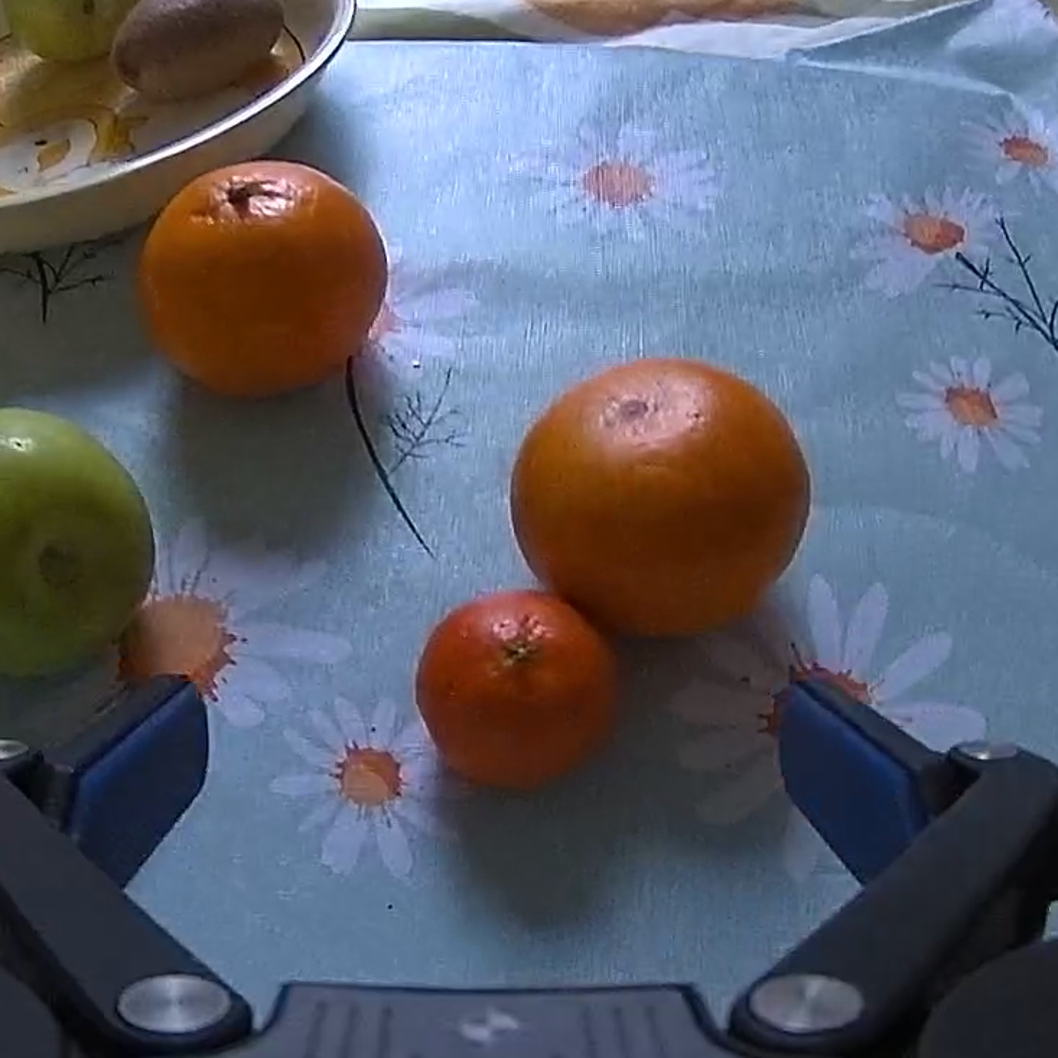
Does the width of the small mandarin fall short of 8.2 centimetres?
yes

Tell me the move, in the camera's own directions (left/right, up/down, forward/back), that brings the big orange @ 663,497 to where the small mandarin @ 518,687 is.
2.6 centimetres left, 3.3 centimetres down and 0.8 centimetres back

